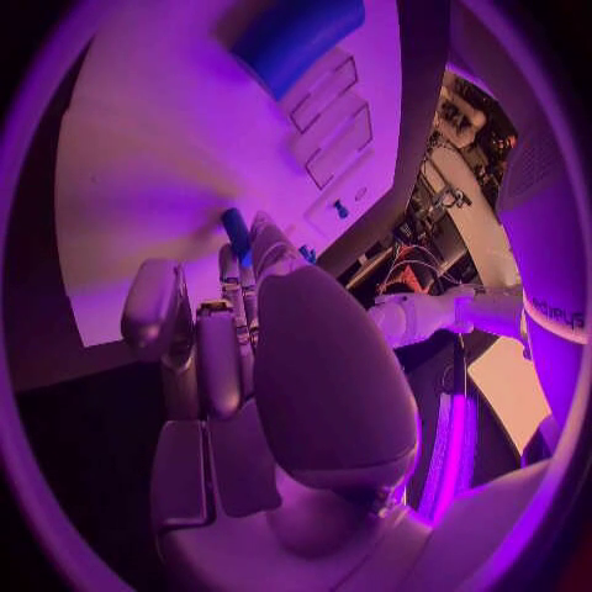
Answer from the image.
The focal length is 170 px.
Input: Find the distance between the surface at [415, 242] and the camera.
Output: 57.0 cm
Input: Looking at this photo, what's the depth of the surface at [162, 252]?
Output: 11.3 cm
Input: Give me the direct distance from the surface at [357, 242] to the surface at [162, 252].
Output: 47.0 cm
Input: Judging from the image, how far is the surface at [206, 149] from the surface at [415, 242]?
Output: 75.9 cm
